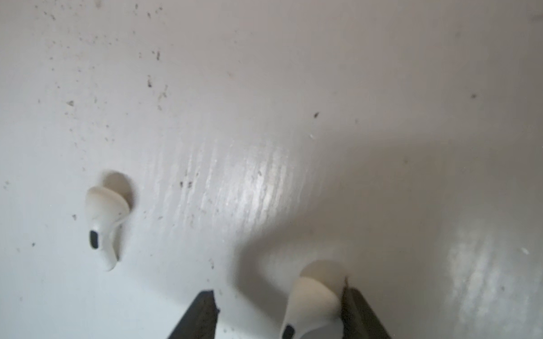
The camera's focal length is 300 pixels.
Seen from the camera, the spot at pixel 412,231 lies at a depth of 9.0 centimetres.
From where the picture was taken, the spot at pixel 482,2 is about 6.9 centimetres away.
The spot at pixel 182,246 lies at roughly 11.7 centimetres from the camera.
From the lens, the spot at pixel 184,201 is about 11.1 centimetres away.
